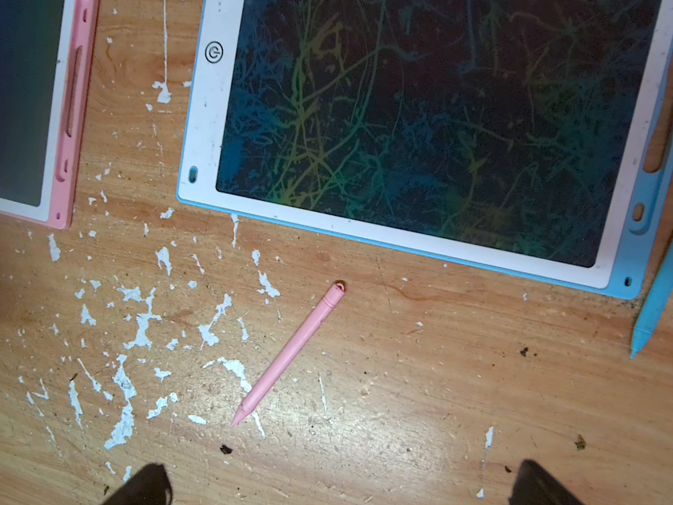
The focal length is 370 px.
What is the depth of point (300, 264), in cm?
23.7
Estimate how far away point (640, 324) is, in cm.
19.7
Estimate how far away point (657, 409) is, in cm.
19.7
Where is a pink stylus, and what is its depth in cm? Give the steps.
Pixel: (335, 292)
Edges: (232, 426), (343, 283)
Size in pixels = sqrt((343 - 232)**2 + (426 - 283)**2) = 181 px
Real size ~ 12.1 cm
Distance from the camera = focal length * real size / size in pixels = 370 * 12.1 / 181 = 24.7 cm
